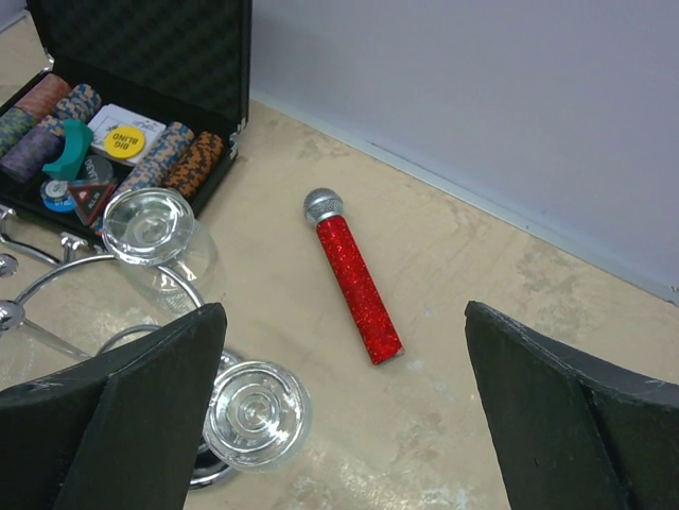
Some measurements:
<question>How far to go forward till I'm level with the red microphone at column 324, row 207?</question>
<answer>29.6 centimetres</answer>
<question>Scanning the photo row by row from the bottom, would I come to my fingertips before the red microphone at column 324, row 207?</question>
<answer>Yes</answer>
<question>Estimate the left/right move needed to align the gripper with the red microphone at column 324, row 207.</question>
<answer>Left: 2.8 centimetres</answer>
